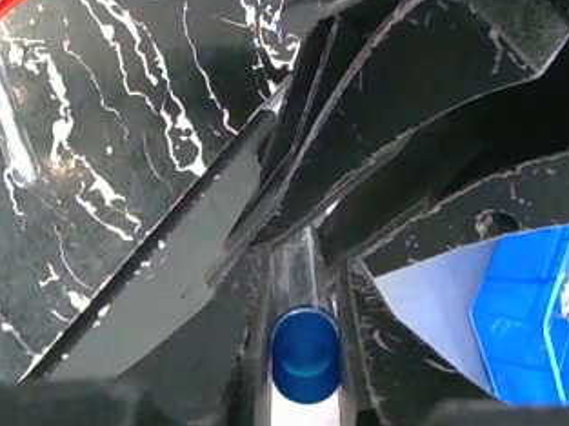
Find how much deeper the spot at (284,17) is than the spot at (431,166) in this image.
30.7 centimetres

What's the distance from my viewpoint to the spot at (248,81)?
44.6 centimetres

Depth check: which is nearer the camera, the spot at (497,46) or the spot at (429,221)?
The spot at (497,46)

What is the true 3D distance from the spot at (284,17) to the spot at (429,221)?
34.2 centimetres

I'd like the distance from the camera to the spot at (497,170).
13.6 centimetres

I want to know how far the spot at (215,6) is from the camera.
41.7 centimetres

